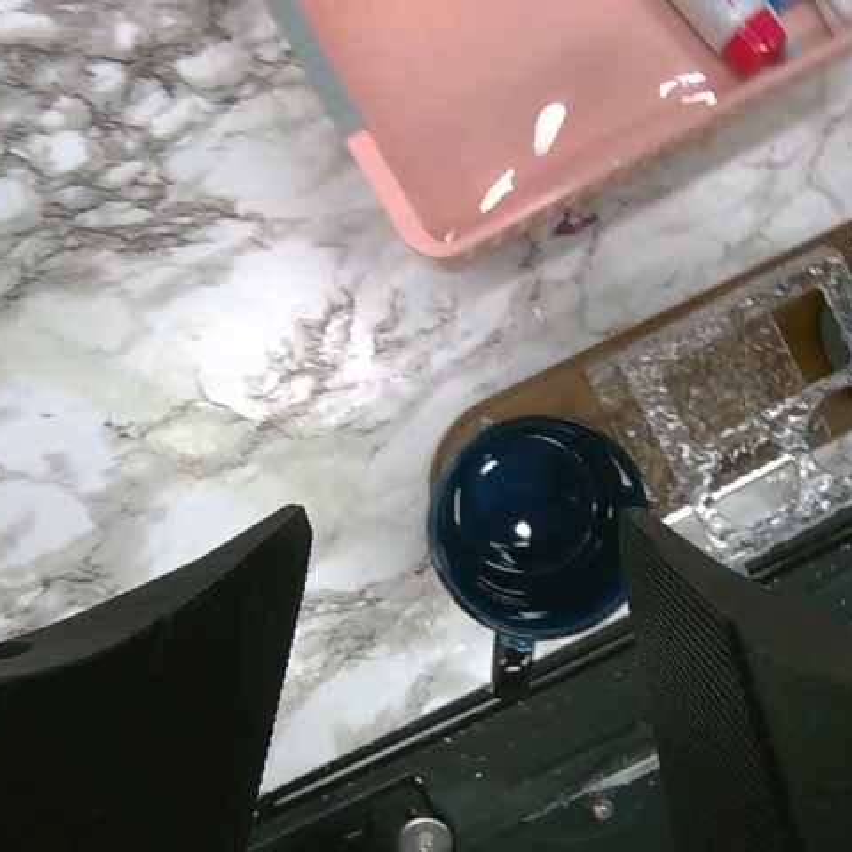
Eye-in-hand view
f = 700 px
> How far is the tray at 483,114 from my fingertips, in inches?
11.6
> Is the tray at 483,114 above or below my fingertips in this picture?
above
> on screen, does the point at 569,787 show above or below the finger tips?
below
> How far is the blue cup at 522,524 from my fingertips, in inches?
8.1
